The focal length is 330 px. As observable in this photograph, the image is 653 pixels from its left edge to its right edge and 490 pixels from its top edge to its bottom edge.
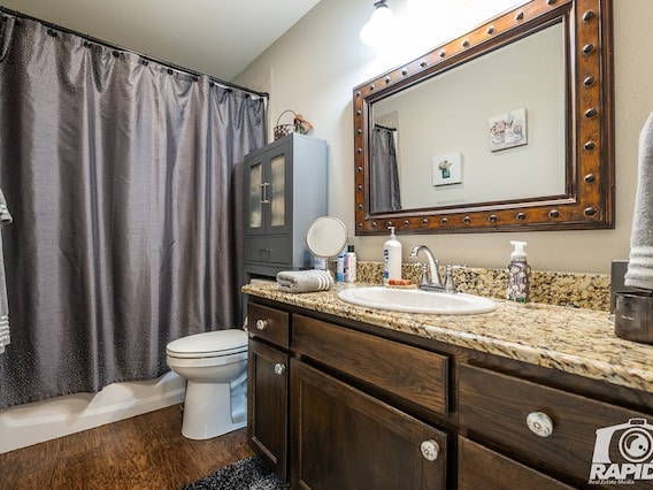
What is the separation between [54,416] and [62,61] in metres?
1.87

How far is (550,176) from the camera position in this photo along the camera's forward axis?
1.04 metres

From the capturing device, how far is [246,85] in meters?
2.63

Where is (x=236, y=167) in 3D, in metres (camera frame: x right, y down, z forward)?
(-0.63, -0.54, 2.27)

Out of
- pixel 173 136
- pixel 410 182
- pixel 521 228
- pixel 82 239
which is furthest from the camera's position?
pixel 173 136

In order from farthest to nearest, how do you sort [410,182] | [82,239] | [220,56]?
[220,56]
[82,239]
[410,182]

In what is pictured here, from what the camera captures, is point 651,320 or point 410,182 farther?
point 410,182

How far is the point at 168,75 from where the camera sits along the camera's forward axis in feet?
6.58

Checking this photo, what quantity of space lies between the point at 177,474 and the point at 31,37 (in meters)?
2.20

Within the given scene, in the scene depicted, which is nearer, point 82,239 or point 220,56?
point 82,239

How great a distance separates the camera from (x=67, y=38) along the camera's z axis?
169 centimetres

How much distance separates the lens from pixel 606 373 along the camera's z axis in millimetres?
499

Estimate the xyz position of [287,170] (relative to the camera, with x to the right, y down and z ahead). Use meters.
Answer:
(-0.21, -0.40, 1.78)

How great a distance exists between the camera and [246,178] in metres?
2.17

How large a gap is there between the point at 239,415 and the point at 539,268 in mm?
1690

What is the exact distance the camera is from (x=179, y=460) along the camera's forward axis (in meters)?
1.52

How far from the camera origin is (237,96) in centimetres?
229

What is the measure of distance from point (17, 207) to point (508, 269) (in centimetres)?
216

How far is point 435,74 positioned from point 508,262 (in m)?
0.79

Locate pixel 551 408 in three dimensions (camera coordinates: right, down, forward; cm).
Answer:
(37, 27, 56)

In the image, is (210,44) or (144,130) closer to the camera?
(144,130)

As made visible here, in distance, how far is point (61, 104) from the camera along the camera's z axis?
168 cm

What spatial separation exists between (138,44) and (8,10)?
780 mm
